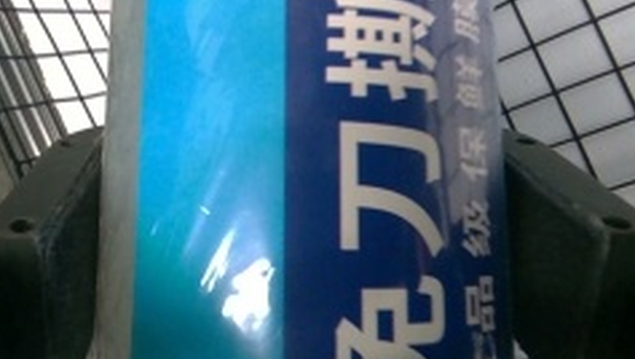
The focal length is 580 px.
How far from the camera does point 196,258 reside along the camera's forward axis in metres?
0.061

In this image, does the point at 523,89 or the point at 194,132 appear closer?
the point at 194,132

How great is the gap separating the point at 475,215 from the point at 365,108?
0.063 feet

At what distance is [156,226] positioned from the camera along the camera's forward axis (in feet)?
0.206

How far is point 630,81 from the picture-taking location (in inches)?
5.81

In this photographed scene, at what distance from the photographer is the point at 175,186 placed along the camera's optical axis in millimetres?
63

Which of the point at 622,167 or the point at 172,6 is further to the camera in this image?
the point at 622,167

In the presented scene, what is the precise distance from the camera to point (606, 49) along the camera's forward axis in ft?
0.483

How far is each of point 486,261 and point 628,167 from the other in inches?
3.87

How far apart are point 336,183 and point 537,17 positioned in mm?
111

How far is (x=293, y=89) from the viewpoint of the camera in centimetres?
6.2

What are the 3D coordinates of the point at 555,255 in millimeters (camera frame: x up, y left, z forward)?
(-10, -30, 81)

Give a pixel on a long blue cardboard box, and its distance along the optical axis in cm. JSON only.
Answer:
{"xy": [306, 143], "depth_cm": 6.1}

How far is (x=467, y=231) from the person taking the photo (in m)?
0.069

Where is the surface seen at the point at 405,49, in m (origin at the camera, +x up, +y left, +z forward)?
(0.015, -0.010, 0.066)

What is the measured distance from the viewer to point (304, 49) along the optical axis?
0.205 feet
